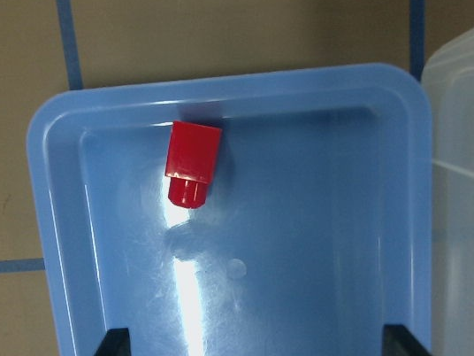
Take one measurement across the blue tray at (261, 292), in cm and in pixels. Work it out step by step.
Real size ≈ 26.7 cm
Opposite edges: (40, 233), (430, 230)
Apparent size = √((430 - 40)² + (233 - 230)²) = 390 px
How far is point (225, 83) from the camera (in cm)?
26.4
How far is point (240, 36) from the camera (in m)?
0.287
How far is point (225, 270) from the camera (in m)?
0.315
